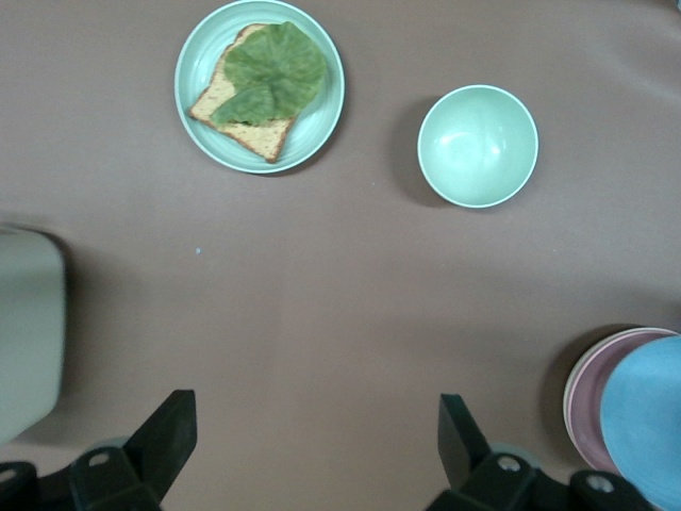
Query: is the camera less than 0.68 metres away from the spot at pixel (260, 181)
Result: Yes
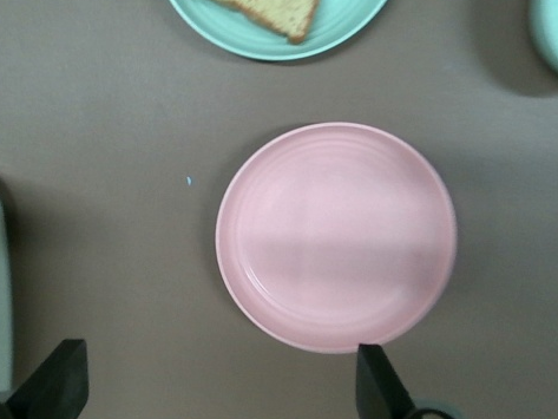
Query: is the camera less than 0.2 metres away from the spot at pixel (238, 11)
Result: No
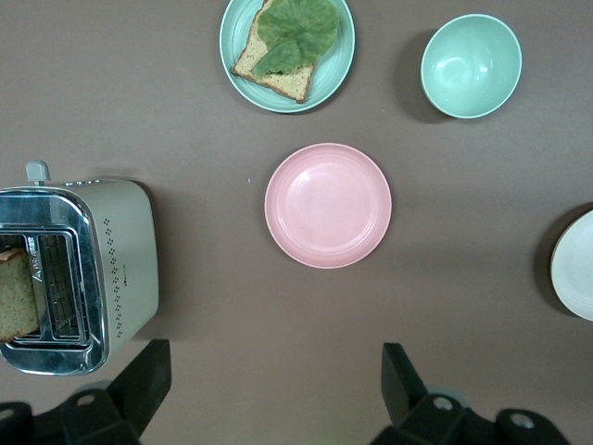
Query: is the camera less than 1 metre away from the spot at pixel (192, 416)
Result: Yes
